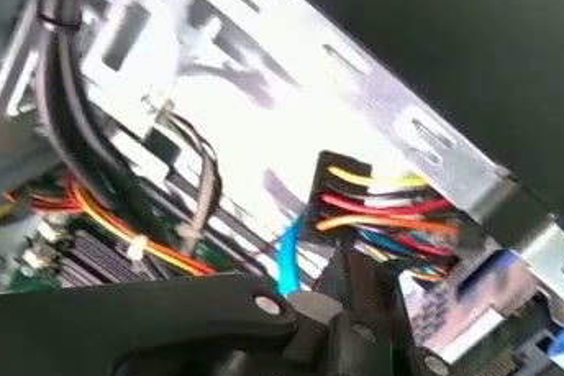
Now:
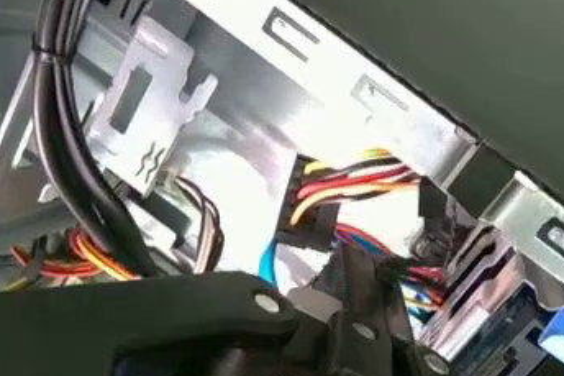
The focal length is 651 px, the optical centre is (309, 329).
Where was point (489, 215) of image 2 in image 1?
[518, 249]
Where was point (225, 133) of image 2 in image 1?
[222, 64]
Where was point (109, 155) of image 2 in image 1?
[99, 91]
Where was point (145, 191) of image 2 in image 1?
[142, 134]
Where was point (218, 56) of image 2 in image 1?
out of view
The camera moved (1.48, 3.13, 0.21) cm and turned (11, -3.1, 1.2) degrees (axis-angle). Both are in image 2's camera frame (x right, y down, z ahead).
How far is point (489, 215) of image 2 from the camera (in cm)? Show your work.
Match in image 1: (518, 249)
Lens distortion: small
With the camera's turn undone = (518, 249) rotated by (-11, 3.1, -1.2) degrees = (556, 369)
Shift in y = 369 − 215 = 154 px
Pixels from centre = 369 − 329 = 40 px
Depth = (focal length × move down − pixels from centre × move ahead) / shift = (651 × 3.13 − 40 × 0.21) / 154 = (2037.63 − 8.4) / 154 = 2029.23 / 154 = 13.2 cm
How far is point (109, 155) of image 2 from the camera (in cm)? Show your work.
Match in image 1: (99, 91)
Lens distortion: small
With the camera's turn undone = (99, 91) rotated by (-11, 3.1, -1.2) degrees = (143, 231)
Shift in y = 231 − 155 = 76 px
Pixels from centre = 231 − 329 = -98 px
Depth = (focal length × move down − pixels from centre × move ahead) / shift = (651 × 3.13 − (-98) × 0.21) / 76 = (2037.63 − (-20.58)) / 76 = 2058.21 / 76 = 27.1 cm
